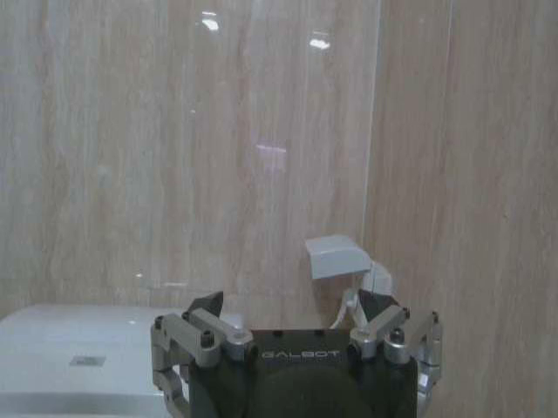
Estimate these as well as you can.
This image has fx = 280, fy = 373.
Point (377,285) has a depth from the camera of 484 millimeters.
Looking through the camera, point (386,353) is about 127 millimeters away.
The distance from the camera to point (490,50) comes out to 315 millimeters.
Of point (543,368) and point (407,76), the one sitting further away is point (407,76).
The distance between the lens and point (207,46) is 585 millimeters.
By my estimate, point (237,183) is 607 millimeters from the camera.
